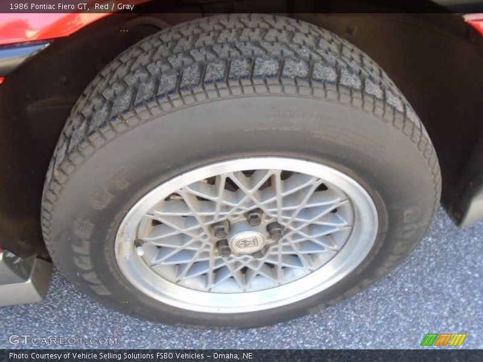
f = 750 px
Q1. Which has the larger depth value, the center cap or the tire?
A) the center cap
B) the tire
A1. A) the center cap

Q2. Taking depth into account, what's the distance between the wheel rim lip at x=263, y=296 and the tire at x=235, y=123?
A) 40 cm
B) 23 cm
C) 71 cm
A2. A) 40 cm

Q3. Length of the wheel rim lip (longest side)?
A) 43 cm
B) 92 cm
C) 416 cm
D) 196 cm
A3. A) 43 cm

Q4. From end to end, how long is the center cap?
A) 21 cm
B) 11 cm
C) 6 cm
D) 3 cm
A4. C) 6 cm

